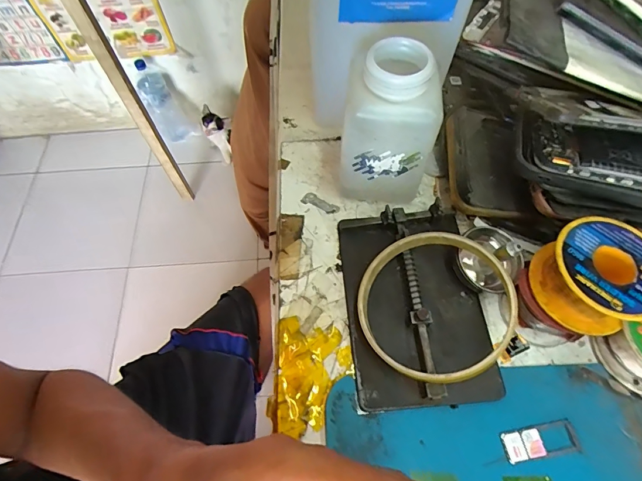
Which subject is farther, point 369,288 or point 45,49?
point 45,49

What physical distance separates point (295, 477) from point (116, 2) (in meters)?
1.611

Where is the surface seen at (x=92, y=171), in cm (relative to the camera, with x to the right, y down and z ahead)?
(-92.5, -28.1, 155.9)

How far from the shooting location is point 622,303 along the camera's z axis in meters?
0.177

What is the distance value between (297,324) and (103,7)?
1510 mm

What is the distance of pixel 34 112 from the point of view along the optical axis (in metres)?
1.609

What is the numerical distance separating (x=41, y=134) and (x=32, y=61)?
377 mm

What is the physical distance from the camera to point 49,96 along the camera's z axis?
5.007ft

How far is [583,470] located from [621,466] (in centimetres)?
2.0

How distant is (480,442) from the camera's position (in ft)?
0.651

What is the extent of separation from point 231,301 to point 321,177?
13.99 inches

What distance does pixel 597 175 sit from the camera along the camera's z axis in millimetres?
206

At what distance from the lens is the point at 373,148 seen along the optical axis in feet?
0.706

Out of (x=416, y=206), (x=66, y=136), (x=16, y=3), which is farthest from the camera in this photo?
(x=66, y=136)

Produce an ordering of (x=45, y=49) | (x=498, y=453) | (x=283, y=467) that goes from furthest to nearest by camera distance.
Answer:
(x=45, y=49) > (x=498, y=453) > (x=283, y=467)

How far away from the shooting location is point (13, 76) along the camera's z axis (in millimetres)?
1445

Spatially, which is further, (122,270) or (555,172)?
(122,270)

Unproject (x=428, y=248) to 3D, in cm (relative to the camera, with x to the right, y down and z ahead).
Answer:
(6.8, 0.5, 24.5)

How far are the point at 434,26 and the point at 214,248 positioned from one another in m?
1.630

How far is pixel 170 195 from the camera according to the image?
1.629 metres

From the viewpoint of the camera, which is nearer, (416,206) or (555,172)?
(555,172)

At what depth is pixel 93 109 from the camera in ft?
5.184

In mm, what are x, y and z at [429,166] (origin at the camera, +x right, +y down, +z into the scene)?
(78, -53, 277)
